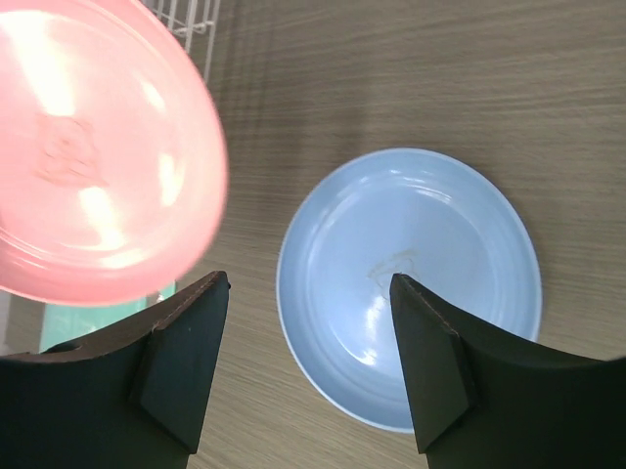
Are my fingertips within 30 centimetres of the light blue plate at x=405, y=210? Yes.
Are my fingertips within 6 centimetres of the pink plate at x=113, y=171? No.
